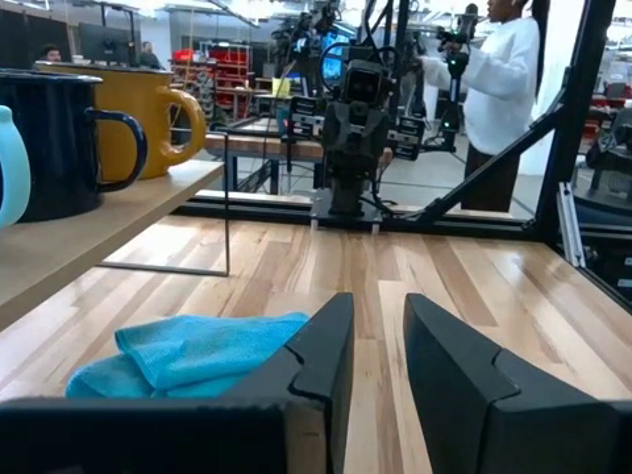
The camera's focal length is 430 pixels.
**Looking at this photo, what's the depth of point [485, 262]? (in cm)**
65.0cm.

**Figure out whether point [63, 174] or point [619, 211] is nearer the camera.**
Point [63, 174].

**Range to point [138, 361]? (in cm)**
33.9cm.

